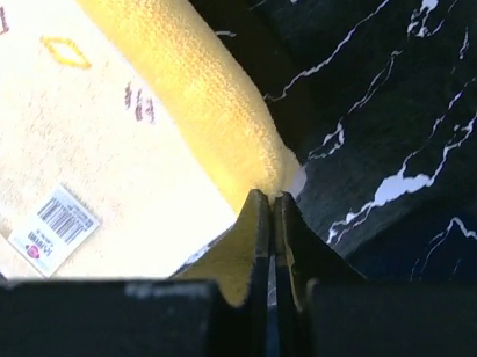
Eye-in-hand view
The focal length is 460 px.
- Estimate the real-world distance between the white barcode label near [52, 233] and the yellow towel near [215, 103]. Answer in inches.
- about 5.7 inches
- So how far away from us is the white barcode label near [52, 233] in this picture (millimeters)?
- about 232 millimeters
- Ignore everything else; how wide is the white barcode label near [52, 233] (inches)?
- about 1.0 inches
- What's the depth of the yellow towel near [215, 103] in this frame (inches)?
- about 5.5 inches
